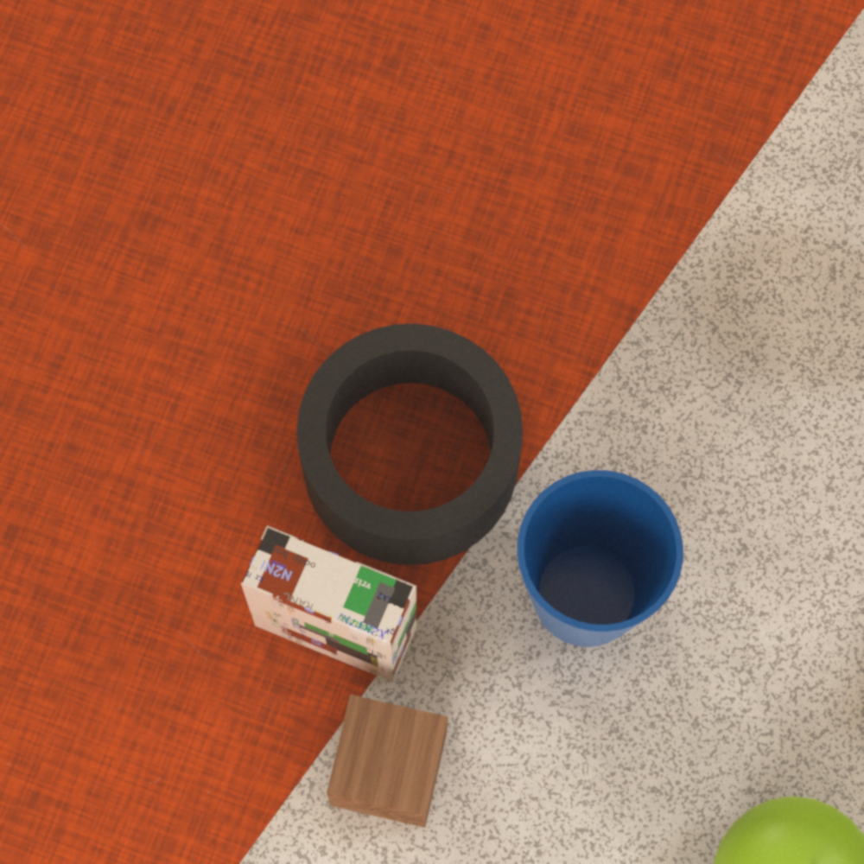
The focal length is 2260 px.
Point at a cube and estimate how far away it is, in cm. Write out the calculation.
Pixel: (387, 760)
Opposite edges: (374, 816), (400, 705)
Apparent span = √((400 − 374)² + (816 − 705)²) = 114 px
Real span ≈ 5.2 cm
Depth = focal length × real span / apparent span = 2260 × 5.2 / 114 = 103.1 cm
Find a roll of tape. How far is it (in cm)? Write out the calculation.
Pixel: (394, 366)
Opposite edges: (409, 323), (409, 564)
Apparent span = 564 − 323 = 241 px
Real span ≈ 11.1 cm
Depth = focal length × real span / apparent span = 2260 × 11.1 / 241 = 104.1 cm
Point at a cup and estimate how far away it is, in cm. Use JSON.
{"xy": [598, 555], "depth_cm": 104.6}
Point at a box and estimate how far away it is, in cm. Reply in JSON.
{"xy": [330, 603], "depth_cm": 95.4}
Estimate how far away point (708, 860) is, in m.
1.010
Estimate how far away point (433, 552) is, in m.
1.030
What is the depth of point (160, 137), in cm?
111.1
